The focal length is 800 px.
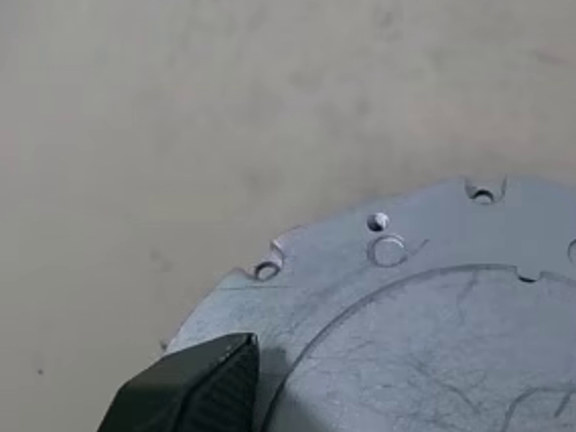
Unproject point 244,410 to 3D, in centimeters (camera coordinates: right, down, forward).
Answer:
(-0.5, 2.2, 9.2)

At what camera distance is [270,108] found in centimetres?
16.3

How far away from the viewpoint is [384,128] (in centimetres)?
15.7

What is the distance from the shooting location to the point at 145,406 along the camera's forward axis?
0.076m

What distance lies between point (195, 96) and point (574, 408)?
10.4cm

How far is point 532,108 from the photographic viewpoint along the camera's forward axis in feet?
0.508

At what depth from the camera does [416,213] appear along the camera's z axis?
105mm

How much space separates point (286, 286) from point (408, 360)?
1.9 centimetres

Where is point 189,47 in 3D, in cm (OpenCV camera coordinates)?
(-2.0, -3.5, 17.2)

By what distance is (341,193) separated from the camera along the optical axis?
0.497ft

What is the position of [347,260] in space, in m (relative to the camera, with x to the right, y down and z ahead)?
(0.008, 0.006, 0.103)

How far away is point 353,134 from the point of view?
15.8cm

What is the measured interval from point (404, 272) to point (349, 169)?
5.7 centimetres

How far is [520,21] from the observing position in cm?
16.5

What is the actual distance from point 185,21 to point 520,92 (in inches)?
2.82

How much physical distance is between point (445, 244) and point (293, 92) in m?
0.071

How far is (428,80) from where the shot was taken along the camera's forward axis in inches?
6.35
